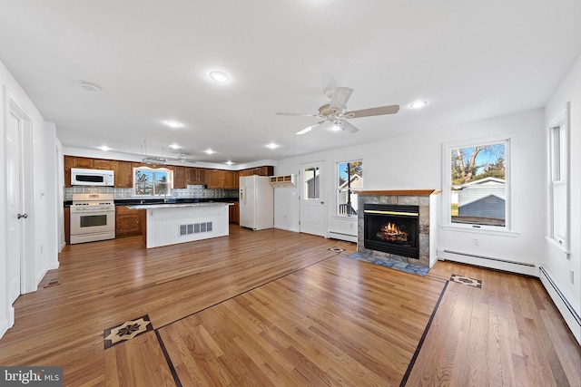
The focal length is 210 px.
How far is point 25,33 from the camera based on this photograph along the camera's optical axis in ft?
4.99

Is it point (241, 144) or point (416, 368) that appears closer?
point (416, 368)

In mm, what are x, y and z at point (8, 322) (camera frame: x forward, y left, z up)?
(1938, 2608, -1193)

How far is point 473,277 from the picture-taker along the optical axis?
313 centimetres

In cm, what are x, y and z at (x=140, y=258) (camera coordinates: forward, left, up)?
(397, 285, -124)

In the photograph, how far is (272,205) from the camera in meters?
7.58

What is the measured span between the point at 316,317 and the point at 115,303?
7.49ft

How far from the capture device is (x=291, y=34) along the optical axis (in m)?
1.55

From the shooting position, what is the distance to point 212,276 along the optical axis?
3.16 meters

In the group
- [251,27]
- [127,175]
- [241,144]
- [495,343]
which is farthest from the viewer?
[127,175]

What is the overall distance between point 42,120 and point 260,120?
10.8 feet

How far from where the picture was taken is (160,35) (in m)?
1.56

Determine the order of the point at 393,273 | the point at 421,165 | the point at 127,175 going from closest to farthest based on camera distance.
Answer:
the point at 393,273, the point at 421,165, the point at 127,175

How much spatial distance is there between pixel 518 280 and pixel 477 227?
0.89 meters

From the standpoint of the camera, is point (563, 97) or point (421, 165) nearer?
point (563, 97)

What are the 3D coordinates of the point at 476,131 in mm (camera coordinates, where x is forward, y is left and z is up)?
(3535, -3132, 1042)

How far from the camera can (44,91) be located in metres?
2.44

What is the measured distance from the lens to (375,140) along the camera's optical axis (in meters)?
4.72

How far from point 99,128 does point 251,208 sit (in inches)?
171

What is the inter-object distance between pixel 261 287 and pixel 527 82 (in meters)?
3.91

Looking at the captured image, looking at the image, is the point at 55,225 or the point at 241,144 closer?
the point at 55,225

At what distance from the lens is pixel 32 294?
2592mm

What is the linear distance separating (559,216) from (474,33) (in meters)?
2.72
